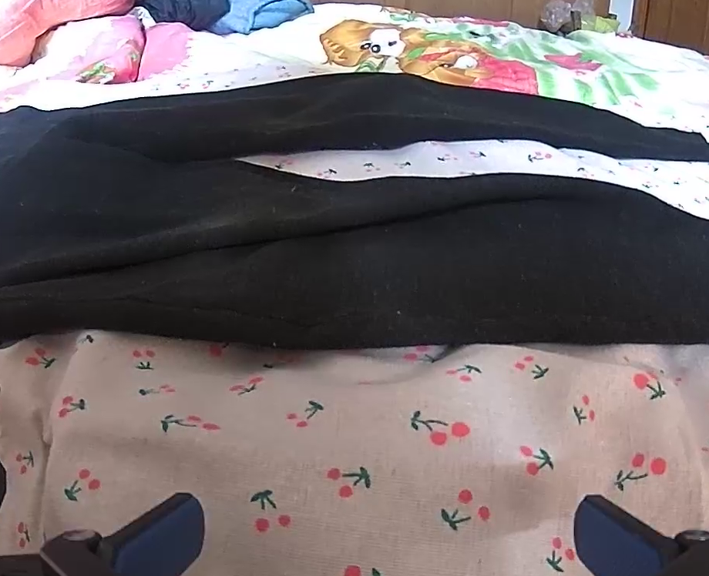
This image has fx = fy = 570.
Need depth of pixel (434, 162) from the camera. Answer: Around 418 millimetres.
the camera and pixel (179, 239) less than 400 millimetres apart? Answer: Yes.
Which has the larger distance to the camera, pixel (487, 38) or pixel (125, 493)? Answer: Pixel (487, 38).
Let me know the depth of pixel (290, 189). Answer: Around 370 millimetres.
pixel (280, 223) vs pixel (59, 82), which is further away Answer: Pixel (59, 82).
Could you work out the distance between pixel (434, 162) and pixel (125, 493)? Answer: Around 326 millimetres.
